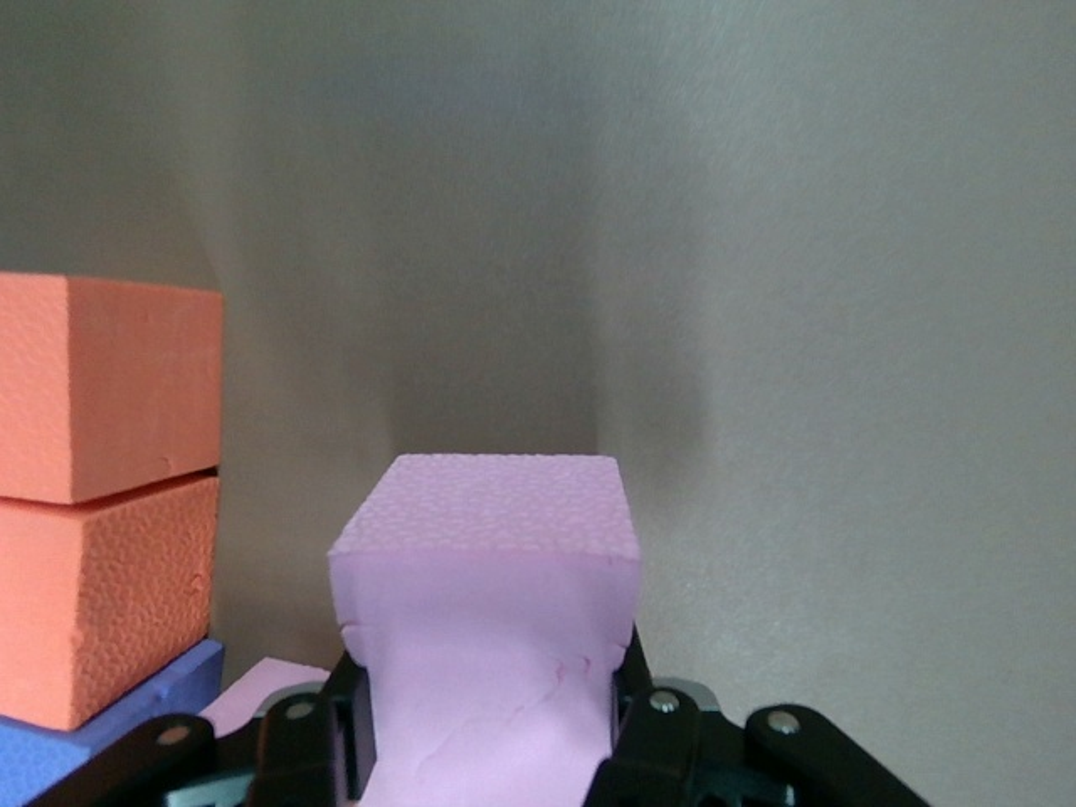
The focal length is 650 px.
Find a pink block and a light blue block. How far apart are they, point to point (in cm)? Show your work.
Pink block: at (483, 572), depth ≈ 12.4 cm
Light blue block: at (39, 757), depth ≈ 17.5 cm
Offset across the image ≈ 14.0 cm
Depth offset = 17.5 - 12.4 = 5.1 cm
Total distance = sqrt(offset across the image^2 + depth offset^2) = sqrt(14.0^2 + 5.1^2) = 14.9 cm
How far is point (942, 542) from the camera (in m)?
0.199
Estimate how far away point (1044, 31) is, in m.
0.184
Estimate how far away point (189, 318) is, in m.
0.205
